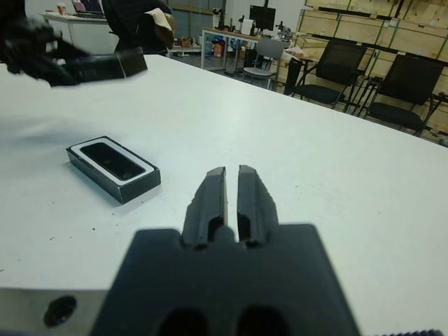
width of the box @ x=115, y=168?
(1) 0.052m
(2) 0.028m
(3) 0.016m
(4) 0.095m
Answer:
1
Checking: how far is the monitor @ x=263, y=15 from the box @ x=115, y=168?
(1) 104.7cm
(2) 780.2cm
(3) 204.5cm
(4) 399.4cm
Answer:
4
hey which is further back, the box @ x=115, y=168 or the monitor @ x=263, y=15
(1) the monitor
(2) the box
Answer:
1
